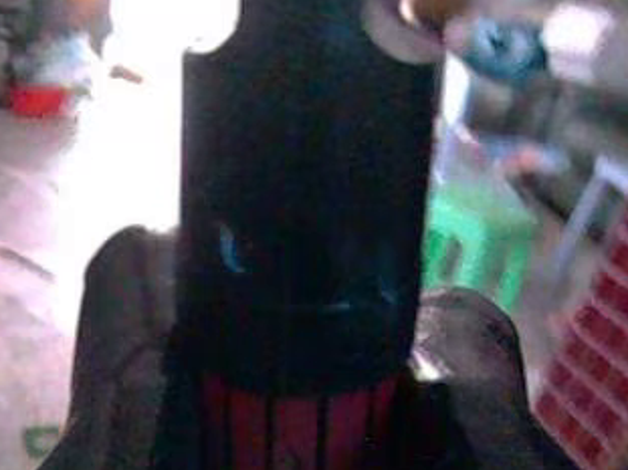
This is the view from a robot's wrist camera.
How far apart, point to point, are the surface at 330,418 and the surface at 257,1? I get 1.5 inches.
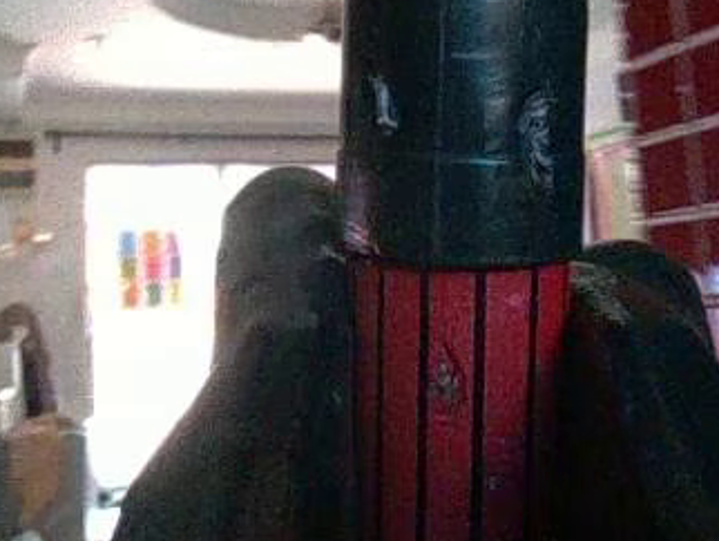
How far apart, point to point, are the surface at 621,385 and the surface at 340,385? I get 0.9 inches.
